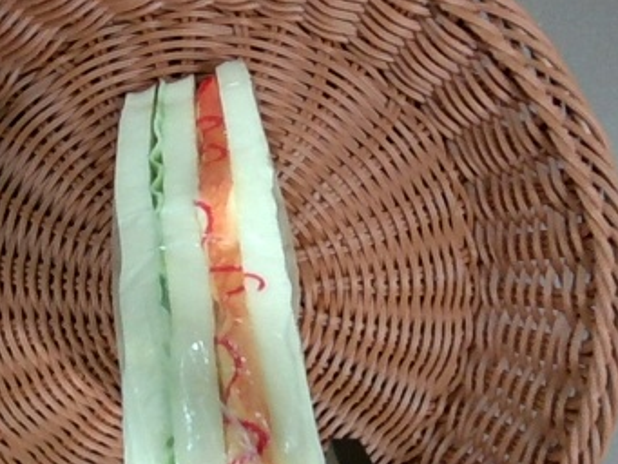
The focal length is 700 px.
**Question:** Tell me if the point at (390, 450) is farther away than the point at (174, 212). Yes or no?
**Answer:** Yes.

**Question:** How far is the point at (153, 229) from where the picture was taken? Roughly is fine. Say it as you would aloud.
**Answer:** Twenty-one centimetres.

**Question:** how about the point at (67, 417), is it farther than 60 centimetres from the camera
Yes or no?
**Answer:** No.

